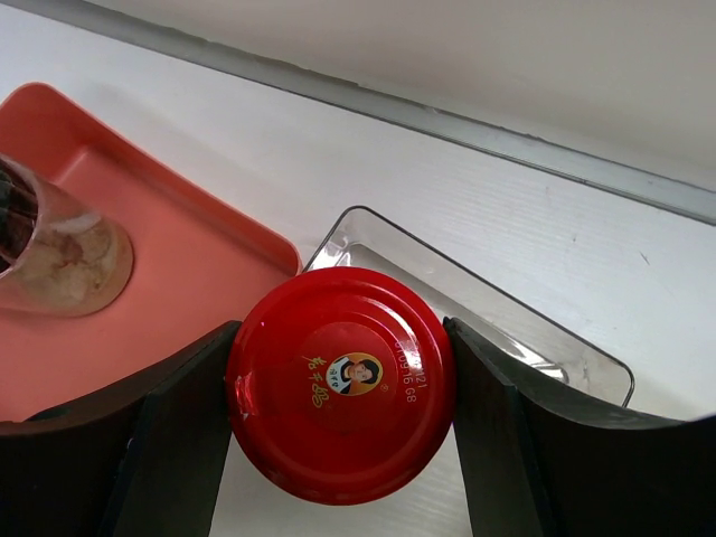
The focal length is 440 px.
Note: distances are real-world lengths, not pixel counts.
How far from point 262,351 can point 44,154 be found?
0.744ft

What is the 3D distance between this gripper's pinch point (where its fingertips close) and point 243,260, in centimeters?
14.2

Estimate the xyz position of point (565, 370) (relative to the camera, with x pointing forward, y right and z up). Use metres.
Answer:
(0.258, 0.121, -0.058)

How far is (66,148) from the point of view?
267 millimetres

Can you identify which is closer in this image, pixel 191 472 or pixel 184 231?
pixel 191 472

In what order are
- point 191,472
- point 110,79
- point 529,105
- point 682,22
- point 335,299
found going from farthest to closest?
point 110,79 > point 529,105 > point 682,22 > point 335,299 > point 191,472

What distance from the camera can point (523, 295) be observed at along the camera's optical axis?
0.888ft

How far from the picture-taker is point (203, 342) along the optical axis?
0.397ft

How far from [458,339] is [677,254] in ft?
0.771

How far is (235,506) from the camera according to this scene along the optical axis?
0.239 metres

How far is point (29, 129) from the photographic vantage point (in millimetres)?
237

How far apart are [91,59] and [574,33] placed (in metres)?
0.309

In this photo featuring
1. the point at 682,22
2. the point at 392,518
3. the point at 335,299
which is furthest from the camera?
the point at 392,518

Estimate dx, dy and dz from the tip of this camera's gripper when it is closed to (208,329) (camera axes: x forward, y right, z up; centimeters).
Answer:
(11.2, -8.4, -1.5)

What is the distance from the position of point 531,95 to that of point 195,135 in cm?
21.7

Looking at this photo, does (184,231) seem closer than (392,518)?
No

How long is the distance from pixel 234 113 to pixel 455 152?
0.153 m

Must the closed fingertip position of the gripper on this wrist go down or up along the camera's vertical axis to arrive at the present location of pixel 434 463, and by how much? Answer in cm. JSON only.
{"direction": "down", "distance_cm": 8.8}

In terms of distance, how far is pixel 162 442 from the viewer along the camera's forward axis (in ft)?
0.285

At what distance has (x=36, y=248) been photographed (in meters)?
0.186

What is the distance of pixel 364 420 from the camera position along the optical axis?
0.387 ft

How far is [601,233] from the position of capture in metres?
0.284

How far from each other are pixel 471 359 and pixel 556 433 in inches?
1.93

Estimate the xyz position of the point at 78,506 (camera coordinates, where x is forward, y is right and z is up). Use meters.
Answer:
(0.063, -0.040, -0.034)

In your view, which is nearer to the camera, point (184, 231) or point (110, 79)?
point (184, 231)

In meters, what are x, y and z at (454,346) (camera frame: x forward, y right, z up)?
(0.131, 0.028, -0.022)

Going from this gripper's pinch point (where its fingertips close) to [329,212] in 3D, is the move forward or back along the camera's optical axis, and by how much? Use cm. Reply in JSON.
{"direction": "forward", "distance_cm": 13.4}
